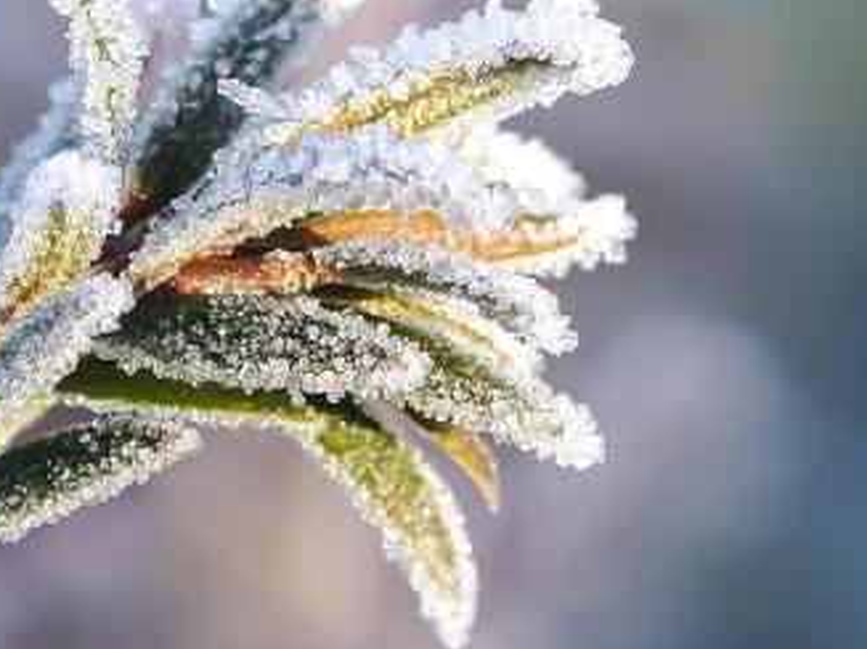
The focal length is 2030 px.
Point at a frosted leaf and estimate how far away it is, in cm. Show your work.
Location: (322, 192)
Endpoints: (155, 218), (505, 186)
Size in the image = sqrt((505 - 155)^2 + (218 - 186)^2) = 351 px
Actual size ≈ 1.8 cm
Depth = focal length * actual size / size in the image = 2030 * 1.8 / 351 = 10.4 cm
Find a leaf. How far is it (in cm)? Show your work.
Location: (462, 72)
Endpoints: (255, 120), (621, 30)
Size in the image = sqrt((621 - 255)^2 + (120 - 30)^2) = 377 px
Actual size ≈ 2.1 cm
Depth = focal length * actual size / size in the image = 2030 * 2.1 / 377 = 11.3 cm
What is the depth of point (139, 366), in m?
0.109
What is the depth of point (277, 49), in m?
0.120
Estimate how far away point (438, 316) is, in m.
0.117
